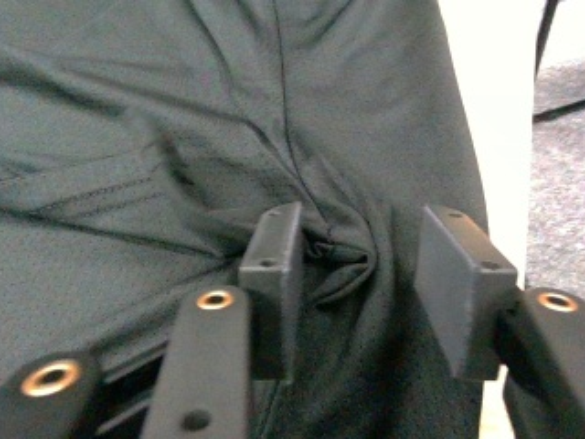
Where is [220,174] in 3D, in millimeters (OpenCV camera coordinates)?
(-26, -17, 149)

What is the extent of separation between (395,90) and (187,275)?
0.363 feet

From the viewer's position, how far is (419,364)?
0.314ft

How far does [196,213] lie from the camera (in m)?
0.132

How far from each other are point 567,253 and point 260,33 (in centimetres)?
86.5

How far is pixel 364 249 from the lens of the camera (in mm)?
116

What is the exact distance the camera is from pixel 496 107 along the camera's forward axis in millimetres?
151

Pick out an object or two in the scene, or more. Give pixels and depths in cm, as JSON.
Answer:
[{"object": "shirt", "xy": [117, 110], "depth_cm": 17.6}]

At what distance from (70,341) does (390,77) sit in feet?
0.487

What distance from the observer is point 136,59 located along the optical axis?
0.628 ft

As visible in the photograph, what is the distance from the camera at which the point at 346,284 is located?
11.1cm

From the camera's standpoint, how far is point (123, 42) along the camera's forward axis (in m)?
0.198

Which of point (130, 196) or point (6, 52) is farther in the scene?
point (6, 52)

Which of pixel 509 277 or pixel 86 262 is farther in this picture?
pixel 86 262

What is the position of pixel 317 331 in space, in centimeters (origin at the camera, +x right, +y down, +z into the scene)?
(0.7, 2.9, 10.4)

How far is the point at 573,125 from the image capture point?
0.953 m
